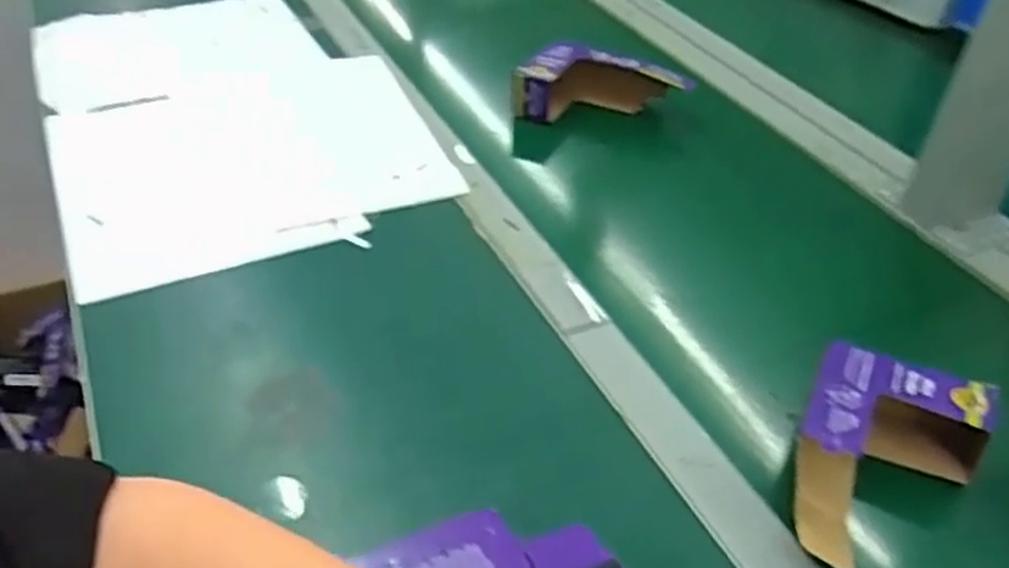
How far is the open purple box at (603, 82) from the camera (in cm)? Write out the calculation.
Opposite edges: (514, 102), (693, 82)
Physical span ≈ 18.0 cm
Span in the image = sqrt((693 - 514)^2 + (102 - 82)^2) = 180 px
Focal length ≈ 830 px
Distance from the camera = focal length * physical span / span in the image = 830 * 18.0 / 180 = 83.0 cm
